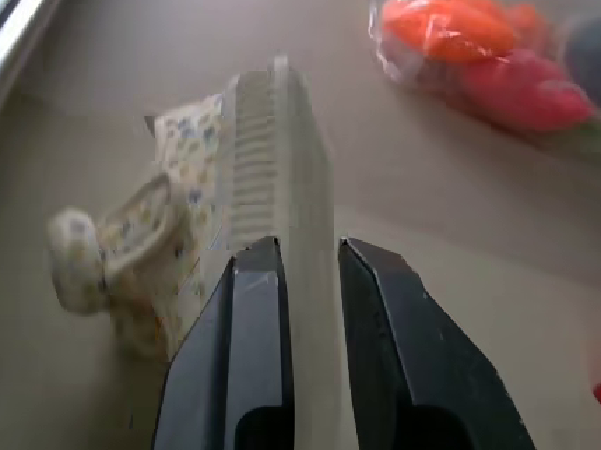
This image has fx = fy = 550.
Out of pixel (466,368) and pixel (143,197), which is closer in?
pixel (466,368)

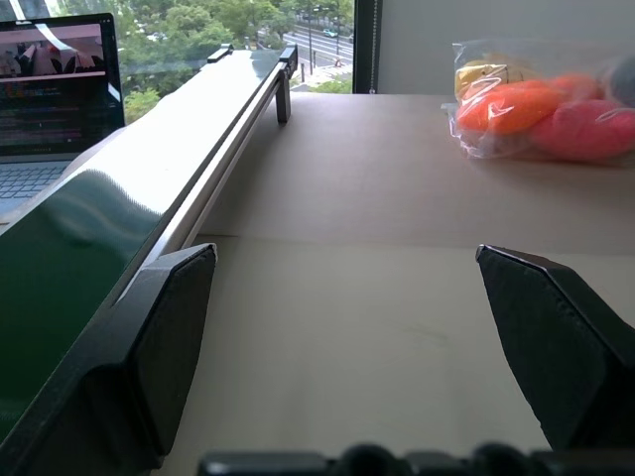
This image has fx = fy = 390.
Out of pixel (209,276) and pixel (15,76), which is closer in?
pixel (209,276)

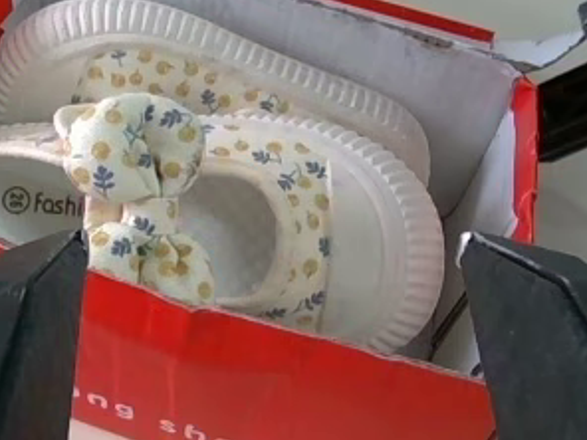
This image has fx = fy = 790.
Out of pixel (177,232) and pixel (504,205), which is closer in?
pixel (177,232)

